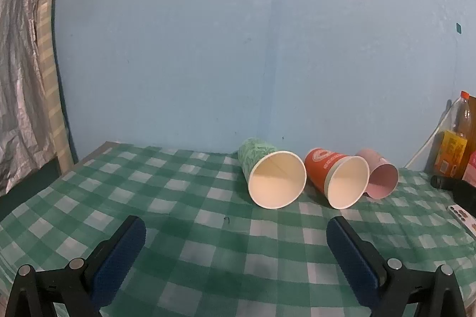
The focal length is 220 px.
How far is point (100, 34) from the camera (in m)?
0.373
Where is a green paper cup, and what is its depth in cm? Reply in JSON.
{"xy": [274, 174], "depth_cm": 33.6}
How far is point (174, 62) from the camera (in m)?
0.403
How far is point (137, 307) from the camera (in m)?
0.142
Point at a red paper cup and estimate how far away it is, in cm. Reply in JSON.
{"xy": [329, 169], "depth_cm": 30.3}
